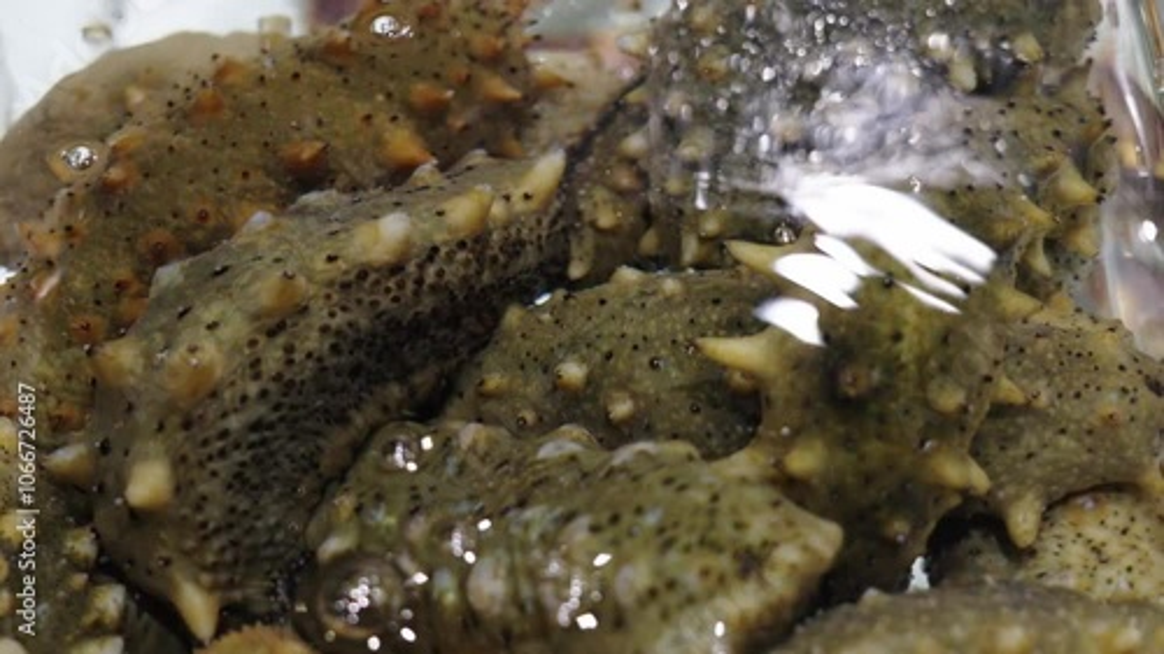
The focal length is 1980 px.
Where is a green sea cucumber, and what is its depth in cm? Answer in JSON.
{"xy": [557, 548], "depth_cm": 37.2}
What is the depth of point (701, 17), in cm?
46.9
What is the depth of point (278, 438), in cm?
40.3
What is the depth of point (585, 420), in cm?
42.1
